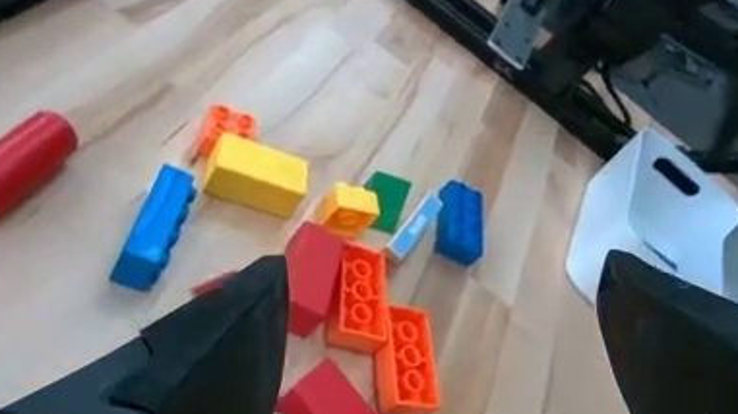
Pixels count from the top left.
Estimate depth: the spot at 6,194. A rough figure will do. 318 mm
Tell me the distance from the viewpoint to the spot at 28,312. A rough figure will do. 312 mm
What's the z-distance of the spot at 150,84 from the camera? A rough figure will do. 432 mm
